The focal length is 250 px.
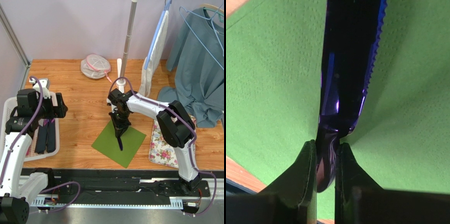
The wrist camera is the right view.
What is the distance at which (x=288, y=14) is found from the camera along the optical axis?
0.100m

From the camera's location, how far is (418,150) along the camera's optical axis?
140mm

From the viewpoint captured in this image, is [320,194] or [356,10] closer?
[356,10]

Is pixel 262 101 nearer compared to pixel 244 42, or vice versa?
pixel 244 42

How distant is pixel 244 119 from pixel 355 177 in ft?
0.340

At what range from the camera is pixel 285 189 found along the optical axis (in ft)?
0.257

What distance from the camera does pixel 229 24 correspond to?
112 mm

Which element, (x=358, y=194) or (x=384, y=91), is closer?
(x=358, y=194)

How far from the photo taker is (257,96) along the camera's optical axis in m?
0.144

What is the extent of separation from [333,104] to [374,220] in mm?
77

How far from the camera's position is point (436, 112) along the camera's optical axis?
117 mm

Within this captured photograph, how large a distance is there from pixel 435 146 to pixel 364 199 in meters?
0.106

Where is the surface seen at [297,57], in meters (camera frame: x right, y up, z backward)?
(-0.019, 0.025, -0.115)

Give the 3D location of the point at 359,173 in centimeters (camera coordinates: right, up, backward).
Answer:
(0.8, -2.4, -9.7)

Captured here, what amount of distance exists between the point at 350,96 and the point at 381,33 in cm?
2.8

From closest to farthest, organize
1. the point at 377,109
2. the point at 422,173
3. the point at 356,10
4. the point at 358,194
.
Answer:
the point at 358,194 < the point at 356,10 < the point at 377,109 < the point at 422,173

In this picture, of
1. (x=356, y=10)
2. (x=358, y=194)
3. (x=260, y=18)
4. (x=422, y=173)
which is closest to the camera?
(x=358, y=194)

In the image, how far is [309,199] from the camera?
0.087 metres

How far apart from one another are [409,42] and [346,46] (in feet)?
0.080

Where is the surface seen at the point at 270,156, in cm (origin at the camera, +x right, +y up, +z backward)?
(-5.4, -3.5, -19.4)

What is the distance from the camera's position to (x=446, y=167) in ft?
0.474

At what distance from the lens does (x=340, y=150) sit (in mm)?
129
